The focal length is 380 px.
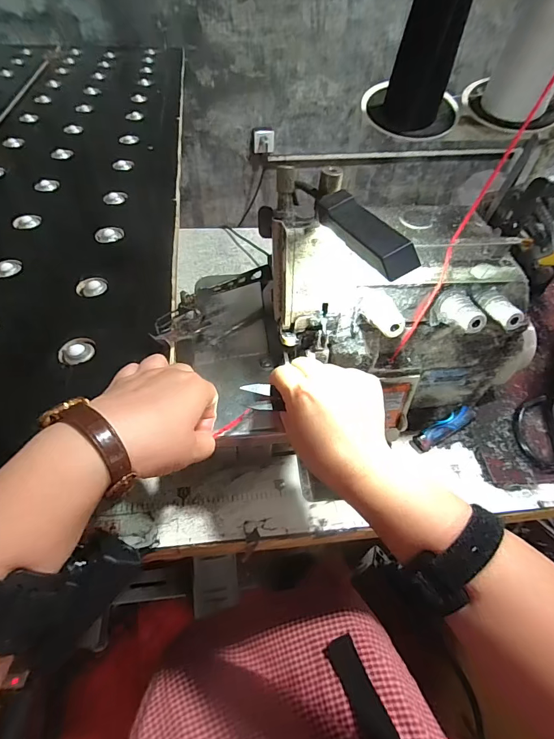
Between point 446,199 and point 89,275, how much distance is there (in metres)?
2.201

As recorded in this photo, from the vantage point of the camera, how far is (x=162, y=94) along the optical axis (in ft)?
2.684

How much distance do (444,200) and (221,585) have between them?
85.64 inches

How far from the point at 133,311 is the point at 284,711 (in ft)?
1.586

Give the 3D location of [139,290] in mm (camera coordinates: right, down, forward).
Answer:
(-150, -86, 418)

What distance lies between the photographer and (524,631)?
214 millimetres

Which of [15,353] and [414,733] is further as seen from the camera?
[414,733]

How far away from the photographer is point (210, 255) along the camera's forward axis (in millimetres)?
642

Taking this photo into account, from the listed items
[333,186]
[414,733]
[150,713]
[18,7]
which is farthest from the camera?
[18,7]

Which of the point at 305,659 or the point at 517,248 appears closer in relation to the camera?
the point at 517,248

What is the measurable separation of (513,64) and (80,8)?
1.495 meters

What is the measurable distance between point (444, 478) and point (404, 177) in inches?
79.61

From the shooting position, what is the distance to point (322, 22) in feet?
4.686

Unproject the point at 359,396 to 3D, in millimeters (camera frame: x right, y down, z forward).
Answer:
(64, 21, 296)

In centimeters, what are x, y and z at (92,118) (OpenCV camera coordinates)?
(-35.7, -48.5, 74.0)

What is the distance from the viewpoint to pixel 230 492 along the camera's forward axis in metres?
0.398

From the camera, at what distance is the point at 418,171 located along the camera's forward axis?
201.6 cm

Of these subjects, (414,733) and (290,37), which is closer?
(414,733)

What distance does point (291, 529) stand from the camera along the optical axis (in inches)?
15.02

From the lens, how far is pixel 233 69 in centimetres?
148.5

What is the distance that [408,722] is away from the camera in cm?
42.7

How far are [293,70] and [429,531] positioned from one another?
182.5 cm

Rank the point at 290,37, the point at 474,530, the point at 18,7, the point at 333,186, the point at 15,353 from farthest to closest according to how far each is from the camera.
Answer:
the point at 290,37 > the point at 18,7 > the point at 15,353 > the point at 333,186 > the point at 474,530
